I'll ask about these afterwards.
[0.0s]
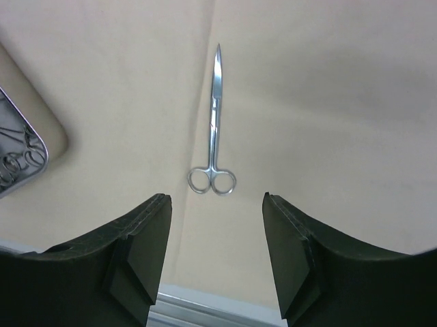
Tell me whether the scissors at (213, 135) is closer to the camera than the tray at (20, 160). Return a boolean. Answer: True
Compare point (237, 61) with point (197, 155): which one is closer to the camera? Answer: Point (237, 61).
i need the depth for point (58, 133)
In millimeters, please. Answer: 305 mm.
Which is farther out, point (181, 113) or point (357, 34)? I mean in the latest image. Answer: Point (181, 113).
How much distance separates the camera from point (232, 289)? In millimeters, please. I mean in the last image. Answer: 365 mm.
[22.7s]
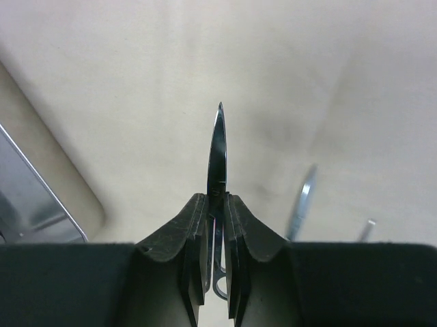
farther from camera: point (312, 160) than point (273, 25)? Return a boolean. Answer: True
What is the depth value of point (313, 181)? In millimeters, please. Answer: 230 mm.
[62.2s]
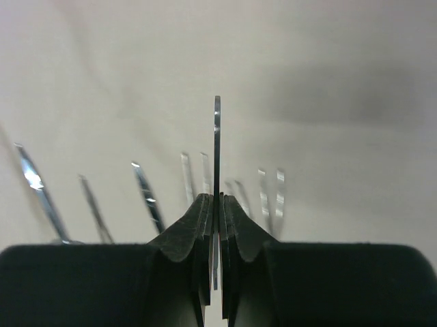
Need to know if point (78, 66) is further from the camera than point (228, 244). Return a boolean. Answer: True
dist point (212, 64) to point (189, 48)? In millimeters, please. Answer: 19 mm.
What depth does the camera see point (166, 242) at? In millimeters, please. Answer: 79 mm.
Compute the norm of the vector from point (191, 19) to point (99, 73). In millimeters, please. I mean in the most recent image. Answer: 83 mm.
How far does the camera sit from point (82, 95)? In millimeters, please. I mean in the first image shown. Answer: 291 mm.
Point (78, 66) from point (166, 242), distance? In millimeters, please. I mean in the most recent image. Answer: 182 mm.
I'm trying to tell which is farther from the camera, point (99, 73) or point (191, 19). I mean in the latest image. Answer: Point (99, 73).
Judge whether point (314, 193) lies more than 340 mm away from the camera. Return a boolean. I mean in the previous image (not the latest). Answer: False
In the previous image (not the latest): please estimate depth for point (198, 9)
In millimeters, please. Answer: 190 mm.
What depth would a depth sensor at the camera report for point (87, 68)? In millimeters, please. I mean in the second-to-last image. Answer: 215 mm.
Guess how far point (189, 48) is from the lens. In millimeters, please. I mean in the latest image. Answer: 180 mm.
